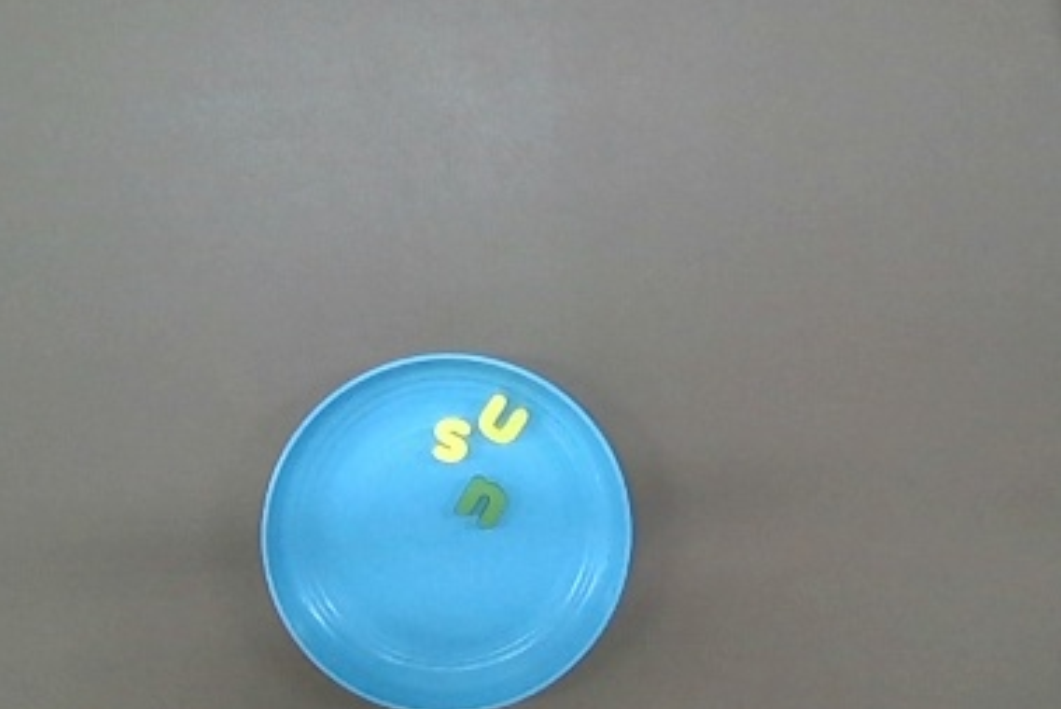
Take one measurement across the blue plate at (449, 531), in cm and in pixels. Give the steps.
Actual size ~ 19.7 cm
Opposite edges: (264, 533), (631, 533)
Size in the image = 631 - 264 = 367 px
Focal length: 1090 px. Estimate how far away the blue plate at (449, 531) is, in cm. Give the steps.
Distance = focal length * actual size / size in the image = 1090 * 19.7 / 367 = 58.5 cm
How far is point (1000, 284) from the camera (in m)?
0.62
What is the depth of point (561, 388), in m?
0.60
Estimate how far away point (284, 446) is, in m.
0.59
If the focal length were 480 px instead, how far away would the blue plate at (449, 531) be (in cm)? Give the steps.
Distance = focal length * actual size / size in the image = 480 * 19.7 / 367 = 25.8 cm
